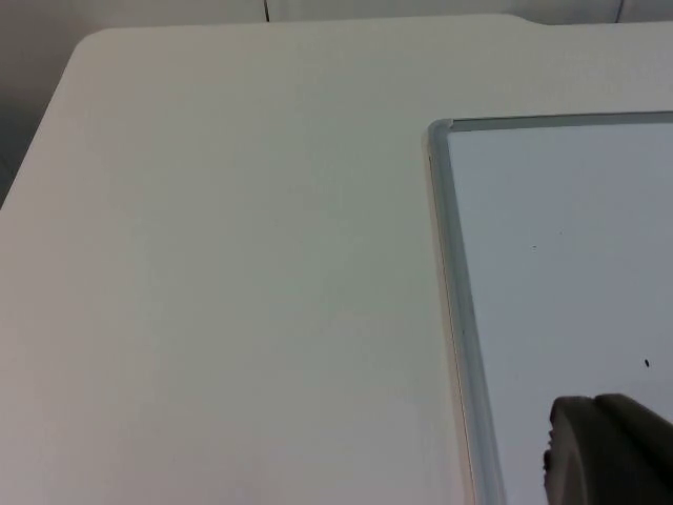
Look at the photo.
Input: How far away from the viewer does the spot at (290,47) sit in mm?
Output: The camera is separated from the spot at (290,47) by 697 millimetres.
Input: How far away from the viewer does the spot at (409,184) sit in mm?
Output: The camera is separated from the spot at (409,184) by 548 millimetres.
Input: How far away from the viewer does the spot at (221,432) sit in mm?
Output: The camera is separated from the spot at (221,432) by 402 millimetres.
